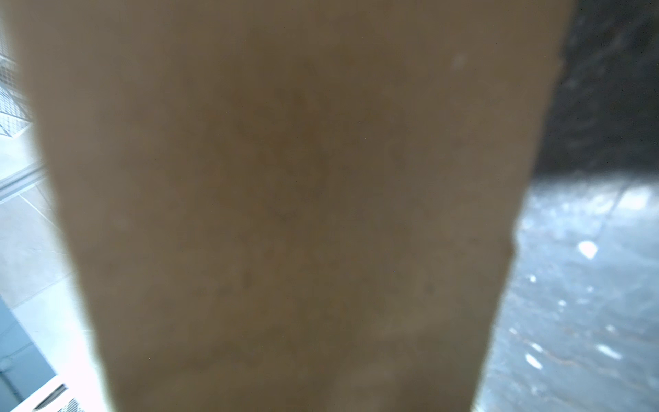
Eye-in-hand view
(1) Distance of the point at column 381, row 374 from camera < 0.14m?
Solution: yes
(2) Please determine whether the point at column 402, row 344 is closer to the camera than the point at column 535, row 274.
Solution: yes
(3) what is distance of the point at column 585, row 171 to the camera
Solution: I'd say 0.07m.
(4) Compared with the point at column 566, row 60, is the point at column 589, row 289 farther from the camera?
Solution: yes
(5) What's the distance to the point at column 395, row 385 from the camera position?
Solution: About 0.07m.
